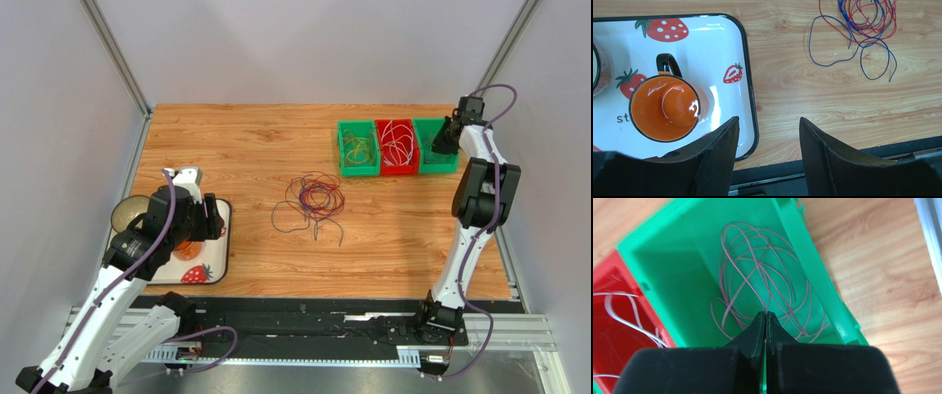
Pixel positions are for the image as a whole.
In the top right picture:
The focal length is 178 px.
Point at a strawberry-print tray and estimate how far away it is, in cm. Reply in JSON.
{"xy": [750, 102], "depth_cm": 32.7}
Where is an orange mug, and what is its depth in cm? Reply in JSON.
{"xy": [663, 108], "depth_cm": 29.9}
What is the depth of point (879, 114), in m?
0.396
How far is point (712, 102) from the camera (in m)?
0.323
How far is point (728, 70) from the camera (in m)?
0.326
